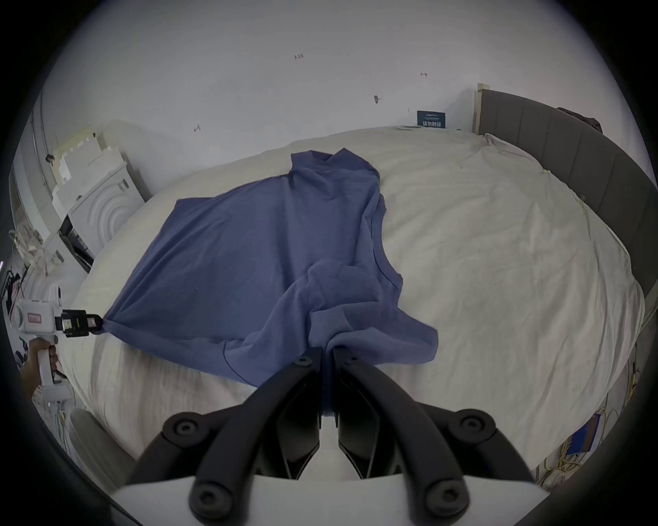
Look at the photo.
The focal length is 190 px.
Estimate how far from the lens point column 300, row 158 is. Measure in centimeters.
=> 37.6 cm
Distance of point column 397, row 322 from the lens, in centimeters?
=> 16.2 cm
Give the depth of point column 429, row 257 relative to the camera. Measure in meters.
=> 0.246 m
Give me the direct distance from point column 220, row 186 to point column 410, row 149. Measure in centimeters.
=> 64.3 cm
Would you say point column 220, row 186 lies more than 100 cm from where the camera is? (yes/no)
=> no
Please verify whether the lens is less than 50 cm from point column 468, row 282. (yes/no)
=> yes
